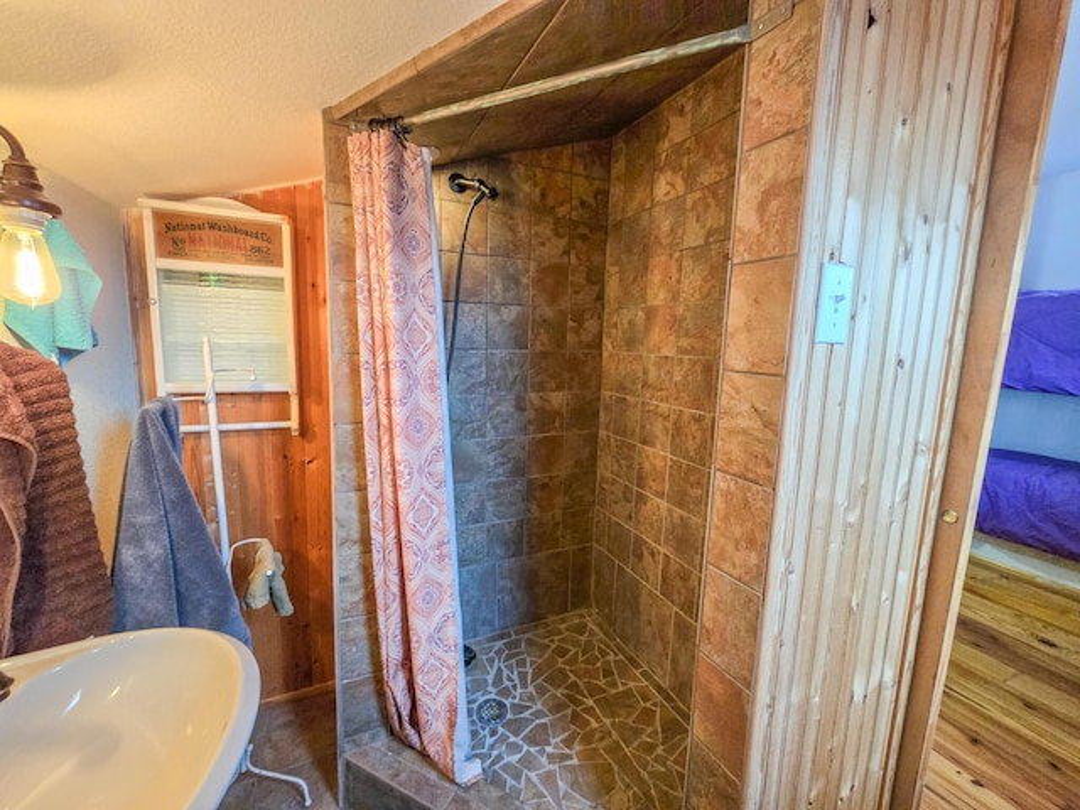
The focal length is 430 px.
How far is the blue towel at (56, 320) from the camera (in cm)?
102.2
